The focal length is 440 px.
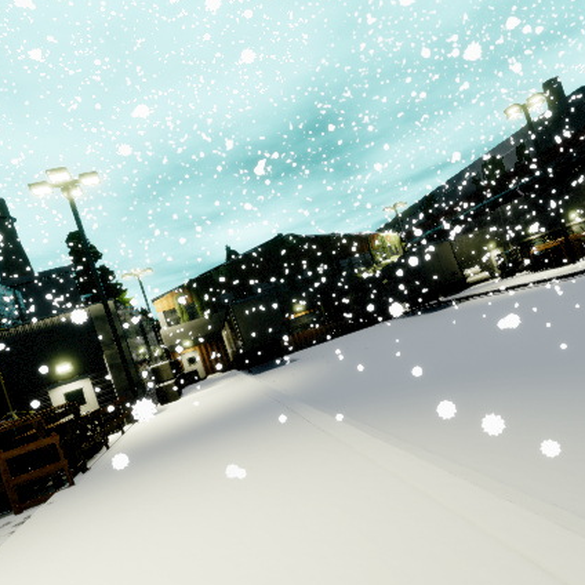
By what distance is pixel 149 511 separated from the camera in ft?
19.3

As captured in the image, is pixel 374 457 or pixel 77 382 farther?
pixel 77 382

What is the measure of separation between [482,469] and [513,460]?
342 mm

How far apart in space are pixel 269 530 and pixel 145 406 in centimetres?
234

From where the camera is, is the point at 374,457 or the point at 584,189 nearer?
the point at 374,457

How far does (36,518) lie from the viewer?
7626mm

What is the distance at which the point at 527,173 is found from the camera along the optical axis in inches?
1390

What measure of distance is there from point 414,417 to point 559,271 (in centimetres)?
2130

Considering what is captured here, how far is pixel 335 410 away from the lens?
30.5ft

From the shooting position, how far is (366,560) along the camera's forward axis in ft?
9.92

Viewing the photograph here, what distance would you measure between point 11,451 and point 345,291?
1388 inches

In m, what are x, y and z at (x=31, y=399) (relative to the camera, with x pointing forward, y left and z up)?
(17.42, 9.91, -4.16)

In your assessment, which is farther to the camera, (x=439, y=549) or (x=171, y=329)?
(x=171, y=329)

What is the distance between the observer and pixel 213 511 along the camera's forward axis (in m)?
5.05

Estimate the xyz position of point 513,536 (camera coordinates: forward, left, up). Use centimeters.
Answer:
(267, -143, -158)

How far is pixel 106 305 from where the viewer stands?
17.8 metres

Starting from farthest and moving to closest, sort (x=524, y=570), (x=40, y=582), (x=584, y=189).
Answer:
(x=584, y=189), (x=40, y=582), (x=524, y=570)

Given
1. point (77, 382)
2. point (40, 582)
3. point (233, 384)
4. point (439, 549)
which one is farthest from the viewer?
point (233, 384)

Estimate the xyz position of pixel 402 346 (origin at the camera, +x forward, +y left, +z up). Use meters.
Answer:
(15.95, -4.07, -2.06)

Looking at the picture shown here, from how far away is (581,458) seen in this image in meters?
3.87

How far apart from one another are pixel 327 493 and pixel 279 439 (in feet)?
9.91

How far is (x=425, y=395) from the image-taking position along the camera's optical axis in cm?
807

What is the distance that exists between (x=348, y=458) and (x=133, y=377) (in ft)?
48.0
